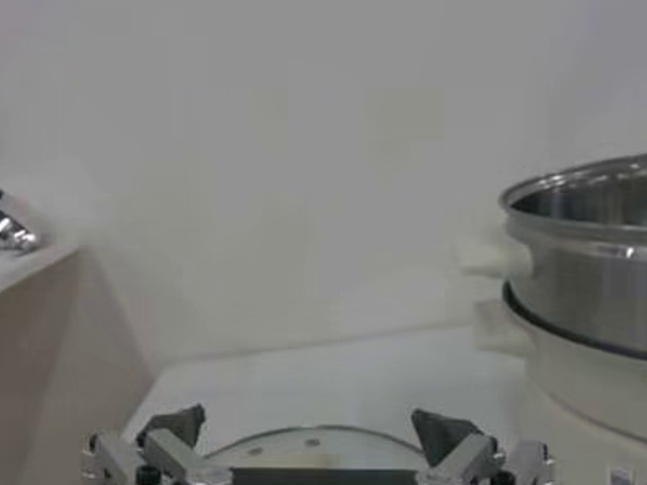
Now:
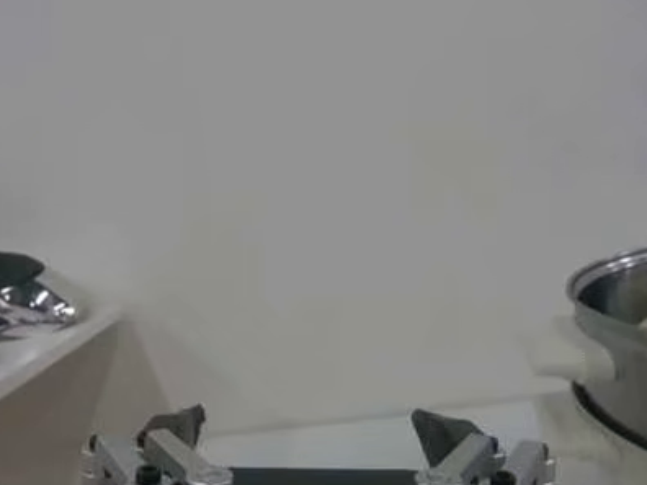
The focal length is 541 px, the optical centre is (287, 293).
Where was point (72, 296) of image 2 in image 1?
[32, 223]
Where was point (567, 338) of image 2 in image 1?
[492, 242]
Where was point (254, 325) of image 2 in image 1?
[214, 253]
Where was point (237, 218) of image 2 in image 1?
[197, 145]
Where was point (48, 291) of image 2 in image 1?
[8, 218]
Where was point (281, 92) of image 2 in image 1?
[239, 14]
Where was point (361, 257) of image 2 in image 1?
[319, 184]
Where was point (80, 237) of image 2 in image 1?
[39, 165]
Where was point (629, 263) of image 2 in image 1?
[560, 181]
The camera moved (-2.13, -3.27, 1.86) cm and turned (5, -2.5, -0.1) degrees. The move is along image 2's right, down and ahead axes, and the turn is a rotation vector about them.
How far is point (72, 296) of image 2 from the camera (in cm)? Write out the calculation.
Same point in image 1: (32, 223)
Lens distortion: small
Without the rotation = (32, 223) rotated by (-5, 2.5, 0.1) degrees = (62, 271)
Disparity in y = 271 - 296 = -25 px
Pixels from centre = 271 - 293 = -22 px
Depth = (focal length * move down - pixels from centre * move ahead) / disparity = (541 * (-3.27) - (-22) * 1.86) / (-25) = (-1769.07 - (-40.92)) / (-25) = -1728.15 / (-25) = 69.1 cm
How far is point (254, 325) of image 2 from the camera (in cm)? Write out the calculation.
Same point in image 1: (214, 253)
Lens distortion: small
Without the rotation = (214, 253) rotated by (-5, 2.5, 0.1) degrees = (238, 300)
Disparity in y = 300 - 325 = -25 px
Pixels from centre = 300 - 293 = 7 px
Depth = (focal length * move down - pixels from centre * move ahead) / disparity = (541 * (-3.27) - 7 * 1.86) / (-25) = (-1769.07 - 13.02) / (-25) = -1782.09 / (-25) = 71.3 cm
